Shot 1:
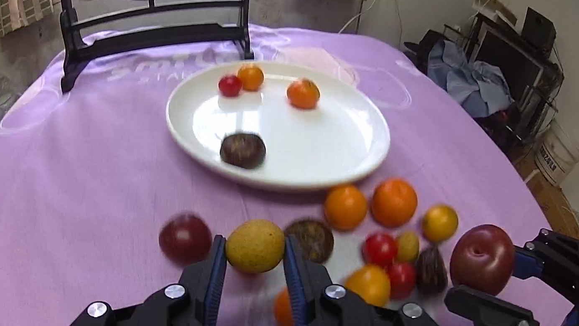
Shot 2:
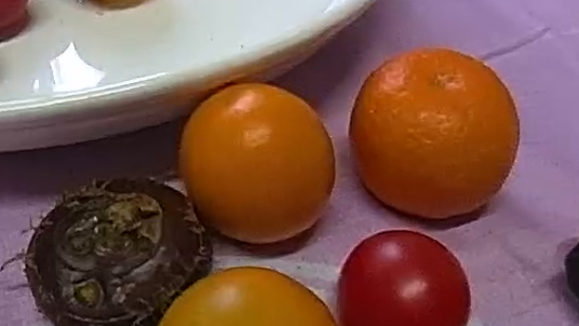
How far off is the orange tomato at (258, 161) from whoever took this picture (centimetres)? 14.8 cm.
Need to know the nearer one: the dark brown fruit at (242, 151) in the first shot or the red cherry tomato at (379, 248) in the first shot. The red cherry tomato.
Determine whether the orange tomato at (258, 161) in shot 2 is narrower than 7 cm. Yes.
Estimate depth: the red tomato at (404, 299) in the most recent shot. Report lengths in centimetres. 13.1 cm.
